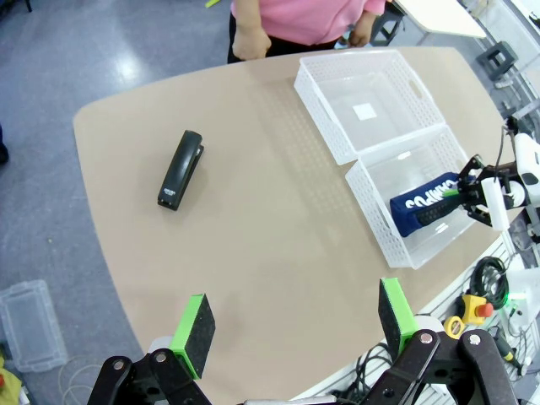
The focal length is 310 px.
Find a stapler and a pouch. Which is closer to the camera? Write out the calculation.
Stapler: at (180, 169), depth: about 43.1 cm
Pouch: at (423, 202), depth: about 49.7 cm
Depths: 43.1 < 49.7
Closer: stapler
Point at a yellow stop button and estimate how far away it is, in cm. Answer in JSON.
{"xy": [472, 311], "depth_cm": 64.9}
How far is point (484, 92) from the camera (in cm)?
84.0
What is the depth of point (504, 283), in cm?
73.4
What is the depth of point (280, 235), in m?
0.495
